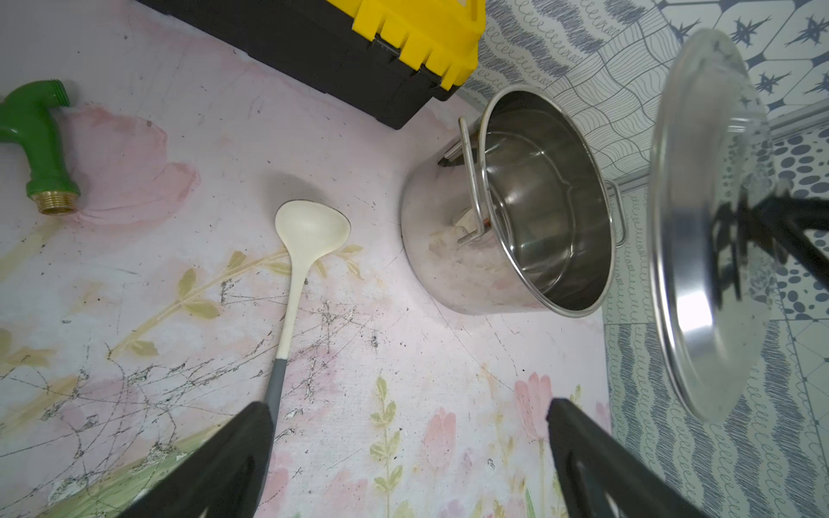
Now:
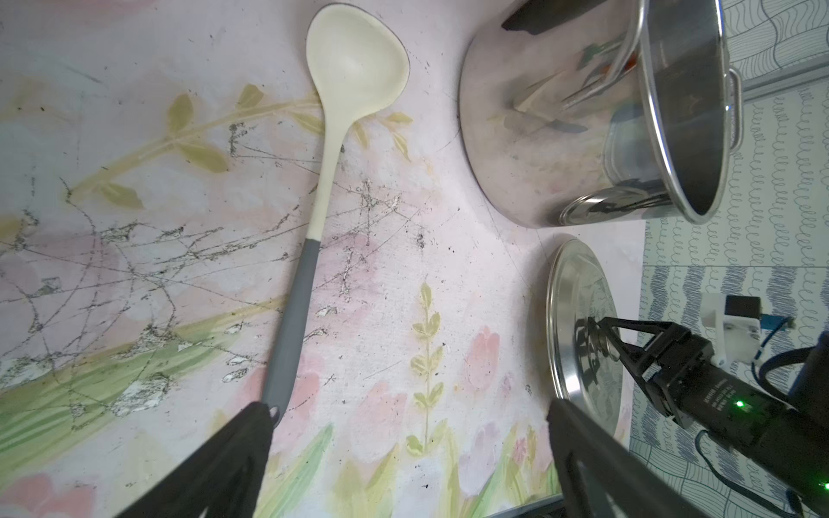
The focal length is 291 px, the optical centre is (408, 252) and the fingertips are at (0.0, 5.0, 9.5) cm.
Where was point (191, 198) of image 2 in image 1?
[191, 340]
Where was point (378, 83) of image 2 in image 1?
[331, 232]
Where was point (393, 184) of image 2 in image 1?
[348, 300]
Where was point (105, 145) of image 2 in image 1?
[135, 315]
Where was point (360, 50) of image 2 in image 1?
[315, 216]
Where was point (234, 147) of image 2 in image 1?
[223, 298]
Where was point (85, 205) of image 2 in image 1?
[119, 359]
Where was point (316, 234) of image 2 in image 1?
[283, 353]
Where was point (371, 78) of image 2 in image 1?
[326, 229]
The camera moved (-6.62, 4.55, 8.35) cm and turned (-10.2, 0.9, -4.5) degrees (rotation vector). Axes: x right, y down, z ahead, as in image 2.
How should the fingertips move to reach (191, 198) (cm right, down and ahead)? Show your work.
In image 1: (191, 340)
Lens distortion: small, but non-square pixels can throw off triangulation
Depth: about 19.1 cm
Right of the camera: about -14.3 cm
Down from the camera: about -3.3 cm
Offset = (right, down, depth) - fingertips = (-14.3, -3.3, 19.1) - (0.0, 5.0, 9.5) = (-14.3, -8.3, 9.6) cm
If I closed now, would that point be between the fingertips? no
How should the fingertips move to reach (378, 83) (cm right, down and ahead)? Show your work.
In image 1: (331, 232)
Lens distortion: small, but non-square pixels can throw off triangulation
Depth: about 25.1 cm
Right of the camera: about -2.6 cm
Down from the camera: about -13.6 cm
Offset = (right, down, depth) - fingertips = (-2.6, -13.6, 25.1) - (0.0, 5.0, 9.5) = (-2.6, -18.6, 15.6) cm
If I closed now, would that point be between the fingertips? no
